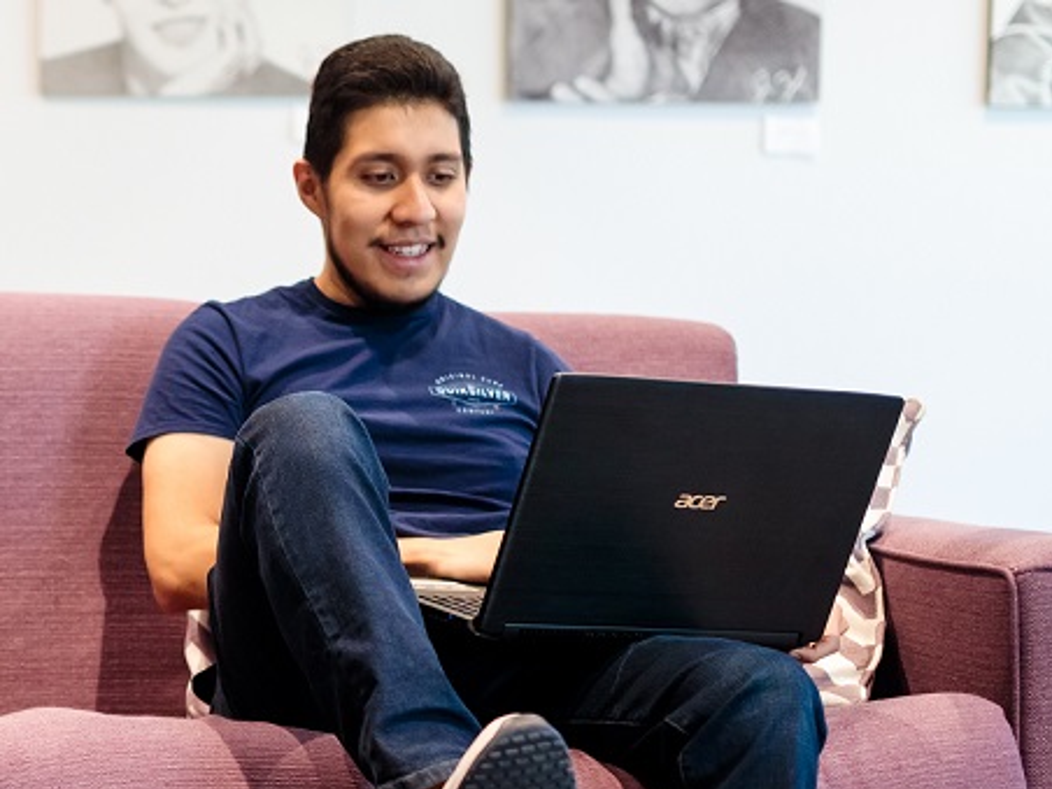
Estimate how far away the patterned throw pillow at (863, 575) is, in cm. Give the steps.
Endpoints: (913, 397), (826, 705)
Physical size: about 35.3 cm
Size in pixels = sqrt((913 - 826)^2 + (705 - 397)^2) = 320 px
Focal length: about 1920 px
Distance from the camera = focal length * physical size / size in pixels = 1920 * 35.3 / 320 = 211.8 cm
